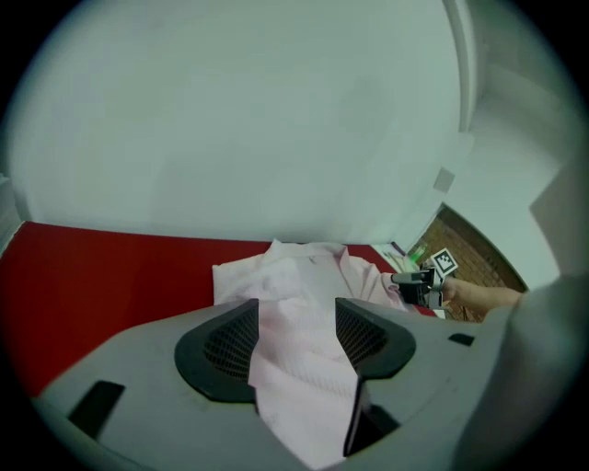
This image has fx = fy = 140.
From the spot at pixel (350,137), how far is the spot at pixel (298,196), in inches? 7.0 inches
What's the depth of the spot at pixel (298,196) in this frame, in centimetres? 30.2 centimetres
